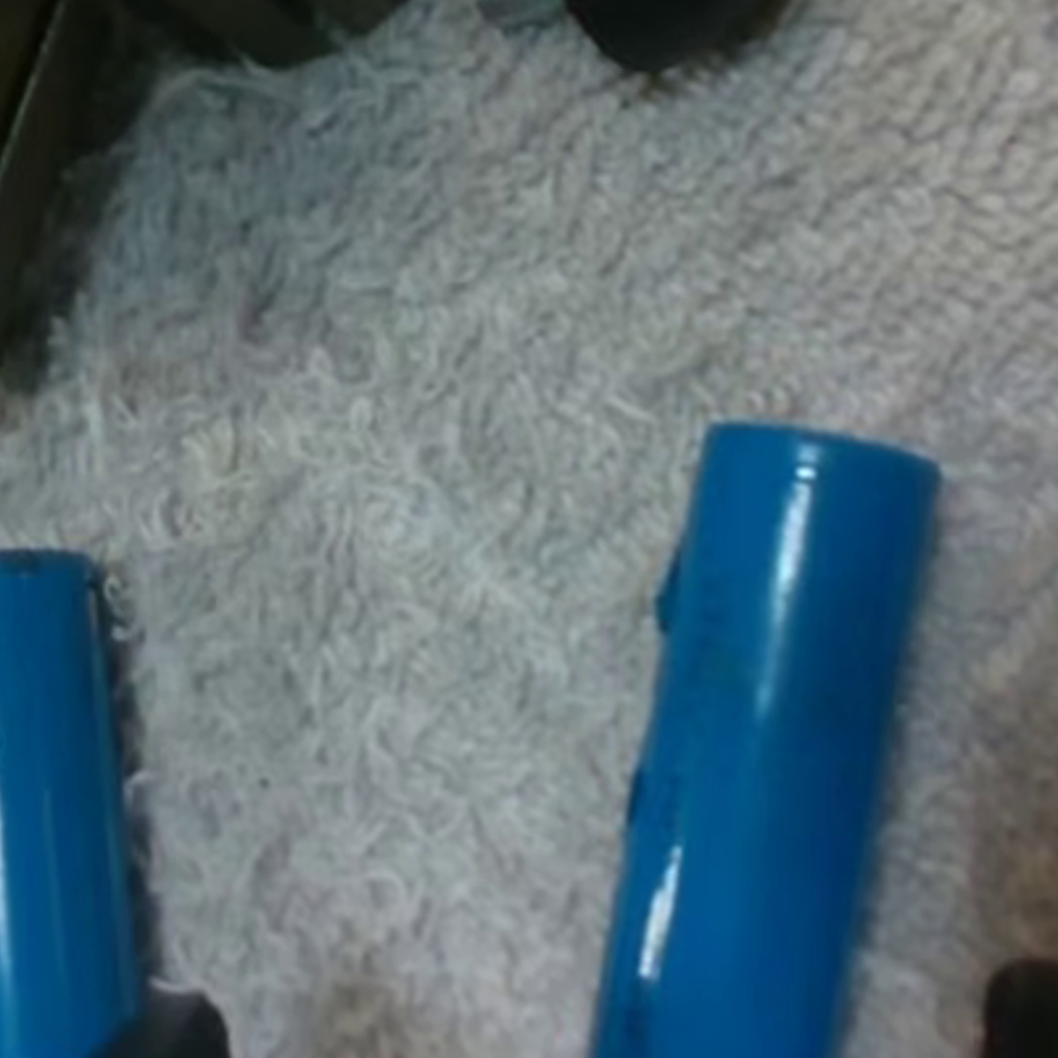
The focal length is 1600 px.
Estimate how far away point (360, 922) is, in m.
0.145
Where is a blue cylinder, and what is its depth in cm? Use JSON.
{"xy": [787, 602], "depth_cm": 11.7}
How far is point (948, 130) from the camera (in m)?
0.127
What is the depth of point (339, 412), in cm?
14.8
